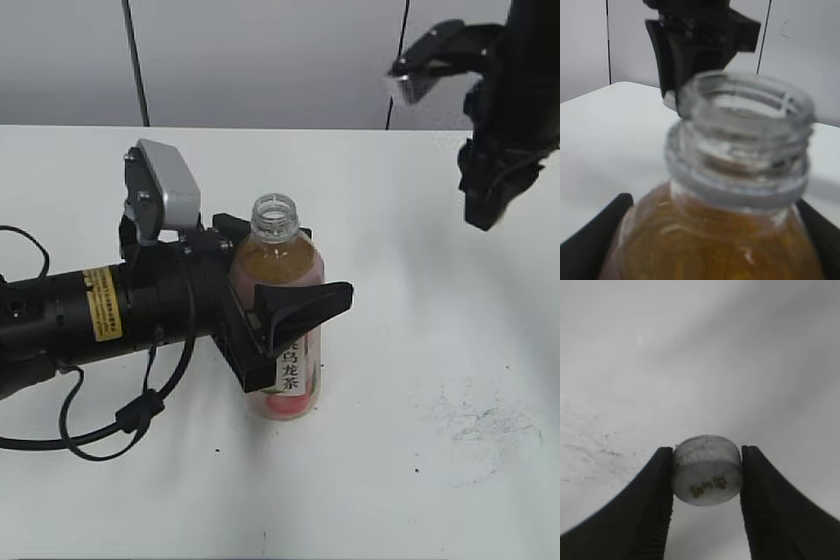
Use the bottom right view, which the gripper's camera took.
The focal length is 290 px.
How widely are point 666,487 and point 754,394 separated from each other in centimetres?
16.9

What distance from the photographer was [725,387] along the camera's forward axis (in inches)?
9.82

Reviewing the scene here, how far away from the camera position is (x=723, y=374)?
24.5 cm

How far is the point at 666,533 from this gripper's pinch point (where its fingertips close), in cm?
3.0

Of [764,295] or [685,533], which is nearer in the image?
[764,295]

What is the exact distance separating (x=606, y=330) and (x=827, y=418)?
0.21m

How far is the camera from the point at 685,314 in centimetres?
22.8

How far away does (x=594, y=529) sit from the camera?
68 mm

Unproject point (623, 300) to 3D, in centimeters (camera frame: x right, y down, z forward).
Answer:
(-6.0, -9.3, 22.3)

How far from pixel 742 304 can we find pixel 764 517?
7.45 inches

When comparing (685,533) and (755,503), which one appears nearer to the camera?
(755,503)

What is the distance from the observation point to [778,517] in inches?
2.80

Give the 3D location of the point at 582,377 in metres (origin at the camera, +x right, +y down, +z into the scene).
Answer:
(-0.098, -0.036, 0.244)

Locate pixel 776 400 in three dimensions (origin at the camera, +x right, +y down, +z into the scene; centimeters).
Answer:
(6.9, -1.8, 25.4)

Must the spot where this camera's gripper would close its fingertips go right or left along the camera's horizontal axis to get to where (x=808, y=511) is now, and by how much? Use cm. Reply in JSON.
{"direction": "right", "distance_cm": 2.4}

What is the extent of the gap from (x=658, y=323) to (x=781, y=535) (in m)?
0.20

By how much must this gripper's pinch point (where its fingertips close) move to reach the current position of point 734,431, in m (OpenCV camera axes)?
(0.028, -0.010, 0.143)

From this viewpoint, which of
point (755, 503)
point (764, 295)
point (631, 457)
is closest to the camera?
point (755, 503)

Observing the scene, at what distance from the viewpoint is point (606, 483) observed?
282 mm

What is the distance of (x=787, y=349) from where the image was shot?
238 mm

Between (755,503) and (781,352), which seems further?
(781,352)

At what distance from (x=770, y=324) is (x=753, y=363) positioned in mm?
34

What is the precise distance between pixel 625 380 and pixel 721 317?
0.10m

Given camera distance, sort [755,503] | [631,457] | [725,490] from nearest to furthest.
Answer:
[755,503], [725,490], [631,457]

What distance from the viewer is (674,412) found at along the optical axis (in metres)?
0.26

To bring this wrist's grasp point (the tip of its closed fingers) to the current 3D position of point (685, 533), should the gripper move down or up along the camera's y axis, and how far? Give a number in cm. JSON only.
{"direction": "down", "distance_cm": 9.8}

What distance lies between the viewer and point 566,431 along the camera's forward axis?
0.858 ft
